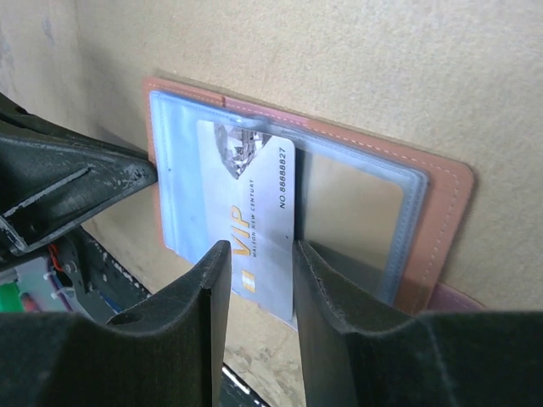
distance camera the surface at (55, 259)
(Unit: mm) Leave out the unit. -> 404
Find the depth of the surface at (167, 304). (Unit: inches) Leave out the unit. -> 3.2
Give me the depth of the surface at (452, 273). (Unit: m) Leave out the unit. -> 0.119
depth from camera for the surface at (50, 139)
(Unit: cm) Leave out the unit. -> 18.5
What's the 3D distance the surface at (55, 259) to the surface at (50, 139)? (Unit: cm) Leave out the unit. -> 27.1
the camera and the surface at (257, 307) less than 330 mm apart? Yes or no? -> yes
